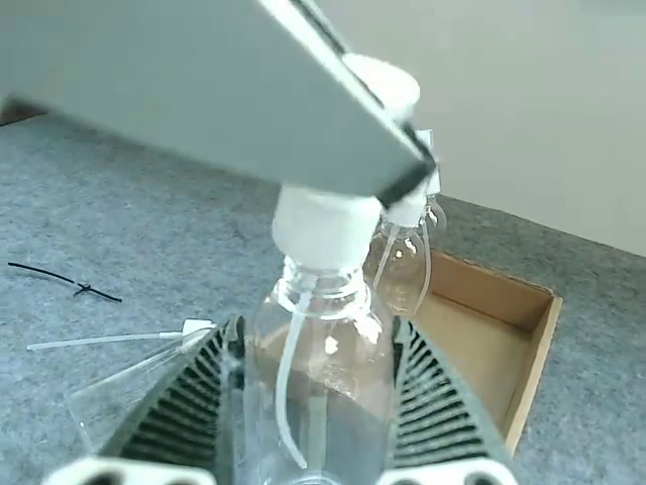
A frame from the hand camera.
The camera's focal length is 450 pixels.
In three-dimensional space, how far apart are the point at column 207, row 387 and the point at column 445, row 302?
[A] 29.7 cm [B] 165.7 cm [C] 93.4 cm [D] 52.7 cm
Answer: [A] 29.7 cm
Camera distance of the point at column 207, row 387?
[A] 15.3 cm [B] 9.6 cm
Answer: [B] 9.6 cm
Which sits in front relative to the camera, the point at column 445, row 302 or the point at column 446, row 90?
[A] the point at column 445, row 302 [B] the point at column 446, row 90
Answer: [A] the point at column 445, row 302
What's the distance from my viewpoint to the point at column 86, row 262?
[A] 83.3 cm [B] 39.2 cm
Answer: [B] 39.2 cm
